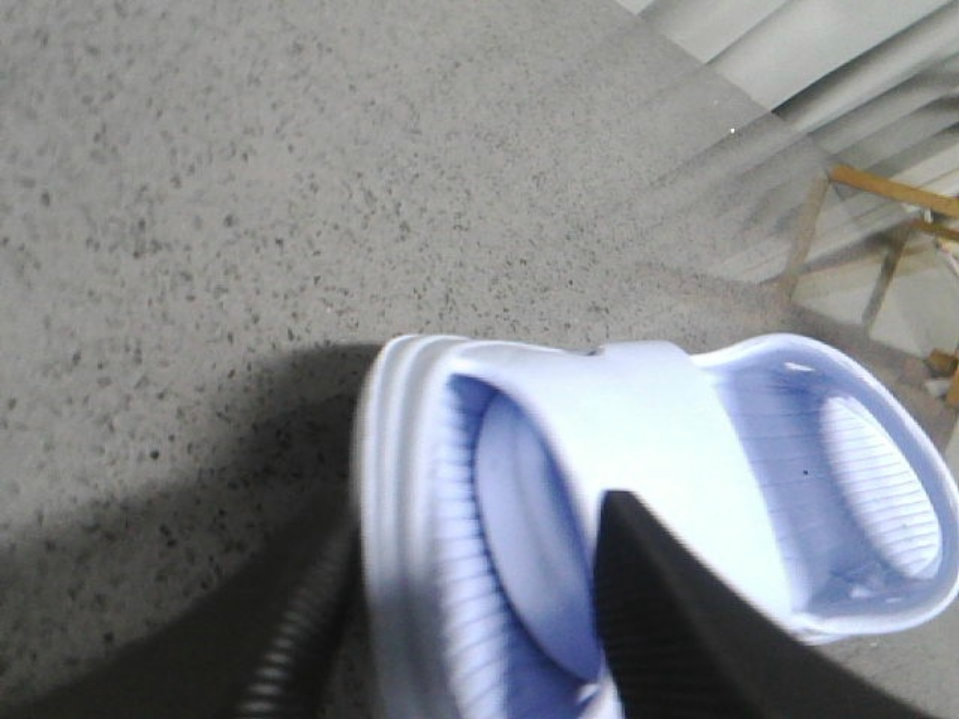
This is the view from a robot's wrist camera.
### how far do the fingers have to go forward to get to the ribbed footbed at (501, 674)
About 12 mm along the axis.

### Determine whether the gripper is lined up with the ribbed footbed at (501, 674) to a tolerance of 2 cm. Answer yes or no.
No.

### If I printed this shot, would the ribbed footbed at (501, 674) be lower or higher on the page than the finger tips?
In the shot, the ribbed footbed at (501, 674) appears lower than the finger tips.

